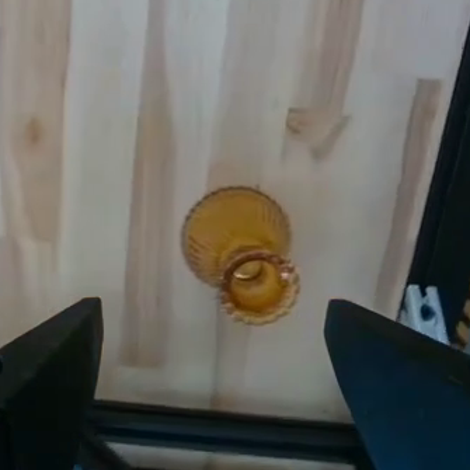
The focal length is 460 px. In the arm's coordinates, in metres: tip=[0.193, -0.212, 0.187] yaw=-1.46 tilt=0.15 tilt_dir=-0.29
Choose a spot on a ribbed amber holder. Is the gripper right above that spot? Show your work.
Ribbed amber holder: pixel (235, 236)
Spot straight below the gripper: (175, 211)
Error right in the image ≈ 0.033 m
Error up in the image ≈ -0.012 m
Image right, in the arm's axes = (cos(yaw), sin(yaw)) = (cos(-1.46), sin(-1.46)) = (0.111, -0.994)
Image up, in the arm's axes = (-sin(yaw), cos(yaw)) = (0.994, 0.111)
Move = error right * image right + error up * image up = 0.033 * (0.111, -0.994) + (-0.012) * (0.994, 0.111) = (-0.008, -0.034) m
New position = tip + move = (0.193, -0.212) + (-0.008, -0.034) = (0.185, -0.246) m
Length of the move = sqrt((-0.008)^2 + (-0.034)^2) = 0.035 m
Lined up (within 0.02 m)? 0.035 >= 0.02, so no
